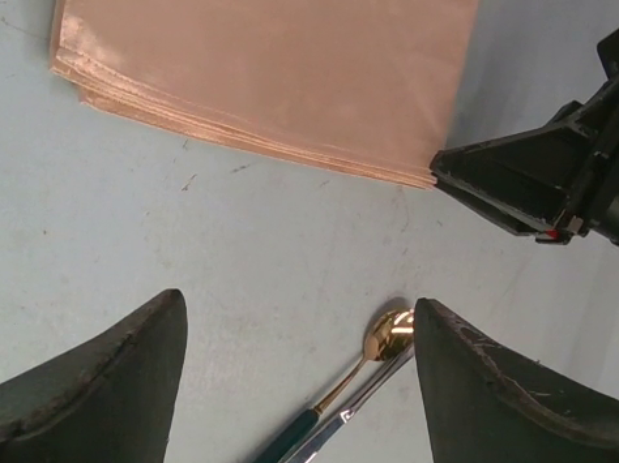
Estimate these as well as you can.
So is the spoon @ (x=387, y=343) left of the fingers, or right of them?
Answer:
right
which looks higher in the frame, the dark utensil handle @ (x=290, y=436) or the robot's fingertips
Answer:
the robot's fingertips
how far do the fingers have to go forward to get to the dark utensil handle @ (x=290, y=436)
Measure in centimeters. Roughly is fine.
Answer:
6
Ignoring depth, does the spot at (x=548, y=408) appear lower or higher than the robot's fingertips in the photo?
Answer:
lower
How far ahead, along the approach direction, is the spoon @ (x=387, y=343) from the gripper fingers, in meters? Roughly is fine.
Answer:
0.12
